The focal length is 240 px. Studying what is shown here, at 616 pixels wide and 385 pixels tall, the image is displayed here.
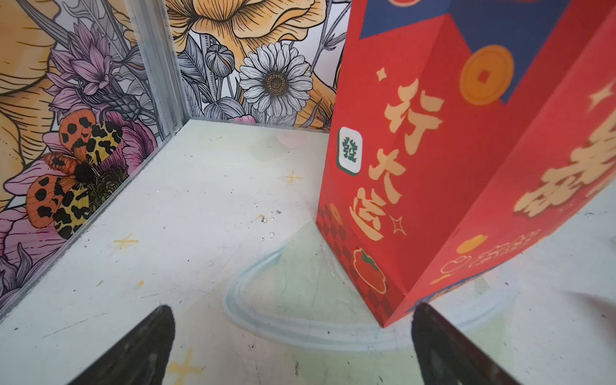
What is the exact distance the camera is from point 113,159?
0.34 m

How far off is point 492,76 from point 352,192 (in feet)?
0.37

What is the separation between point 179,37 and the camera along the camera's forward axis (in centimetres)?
38.2

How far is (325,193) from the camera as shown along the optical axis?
0.23 m

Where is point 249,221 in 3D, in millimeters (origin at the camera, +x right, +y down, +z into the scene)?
(-66, 29, 270)

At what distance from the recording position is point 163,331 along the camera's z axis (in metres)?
0.09

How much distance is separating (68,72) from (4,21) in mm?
62

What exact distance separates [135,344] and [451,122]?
0.457ft

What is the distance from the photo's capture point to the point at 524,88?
3.30 inches

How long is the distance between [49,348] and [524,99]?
0.30 m

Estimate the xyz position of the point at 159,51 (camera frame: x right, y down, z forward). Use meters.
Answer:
(-0.239, -0.213, 0.372)

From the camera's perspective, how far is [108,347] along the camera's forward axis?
6.94 inches

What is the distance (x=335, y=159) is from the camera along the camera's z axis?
199 millimetres

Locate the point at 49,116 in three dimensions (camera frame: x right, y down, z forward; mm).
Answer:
(-277, -76, 243)

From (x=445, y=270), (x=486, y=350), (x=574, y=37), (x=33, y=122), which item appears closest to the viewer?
(x=574, y=37)

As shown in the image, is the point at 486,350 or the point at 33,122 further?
the point at 33,122

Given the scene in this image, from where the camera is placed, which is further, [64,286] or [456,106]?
[64,286]

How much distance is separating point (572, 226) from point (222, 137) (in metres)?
0.47

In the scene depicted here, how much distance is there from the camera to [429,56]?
109mm

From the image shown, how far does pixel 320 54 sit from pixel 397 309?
0.35 meters

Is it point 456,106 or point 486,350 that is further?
point 486,350

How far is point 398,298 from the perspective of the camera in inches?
6.73

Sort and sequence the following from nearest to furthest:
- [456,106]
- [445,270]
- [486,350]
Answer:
[456,106], [445,270], [486,350]
